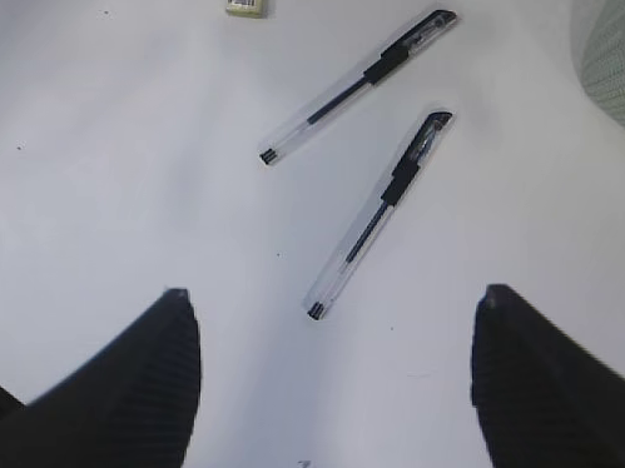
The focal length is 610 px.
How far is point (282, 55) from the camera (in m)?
0.389
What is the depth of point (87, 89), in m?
0.385
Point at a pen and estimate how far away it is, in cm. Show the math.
Location: (341, 268)
Endpoints: (309, 315), (443, 112)
Size in pixels = sqrt((443 - 309)^2 + (315 - 112)^2) = 243 px
True size ≈ 14.9 cm
Depth = focal length * true size / size in pixels = 610 * 14.9 / 243 = 37.4 cm
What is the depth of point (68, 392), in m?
0.082
